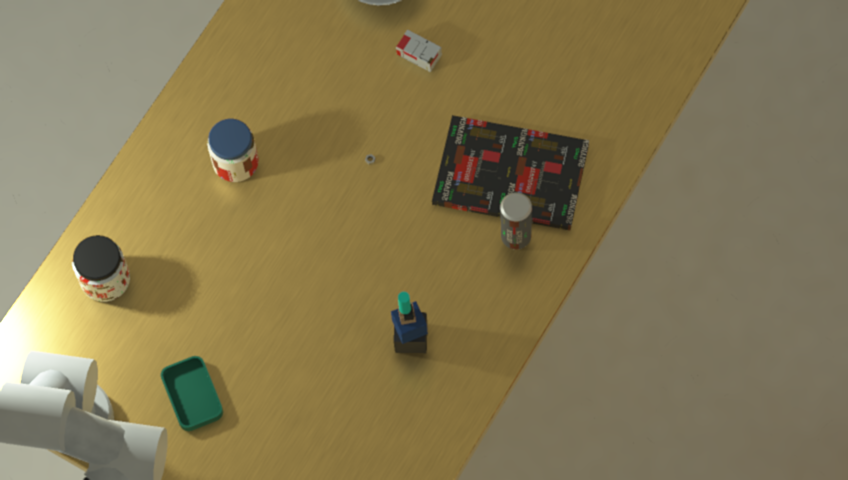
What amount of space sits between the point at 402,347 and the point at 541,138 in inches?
18.23

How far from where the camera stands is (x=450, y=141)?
4.496 m

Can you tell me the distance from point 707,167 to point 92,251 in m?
1.578

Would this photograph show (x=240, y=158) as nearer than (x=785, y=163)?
Yes

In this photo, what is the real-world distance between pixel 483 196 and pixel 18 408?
3.073 ft

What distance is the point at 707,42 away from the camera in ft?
14.999

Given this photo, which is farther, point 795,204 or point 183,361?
point 795,204

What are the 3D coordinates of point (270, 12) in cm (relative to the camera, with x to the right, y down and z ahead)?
(-27.9, -41.4, 462.7)

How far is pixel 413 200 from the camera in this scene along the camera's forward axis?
4.473 meters

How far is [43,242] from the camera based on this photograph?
5.379 m

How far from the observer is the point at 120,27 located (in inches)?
219.29

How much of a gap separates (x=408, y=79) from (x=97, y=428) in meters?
0.922

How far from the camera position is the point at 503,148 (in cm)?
448.7

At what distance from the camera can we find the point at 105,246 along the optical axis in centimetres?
434.6

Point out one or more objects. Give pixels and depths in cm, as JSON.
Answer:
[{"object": "book", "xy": [510, 168], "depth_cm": 447.1}, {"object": "cylinder", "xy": [404, 302], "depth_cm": 419.2}]

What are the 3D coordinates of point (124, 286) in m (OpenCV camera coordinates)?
(-0.519, 0.081, 4.405)

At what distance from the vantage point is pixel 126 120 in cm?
548.2
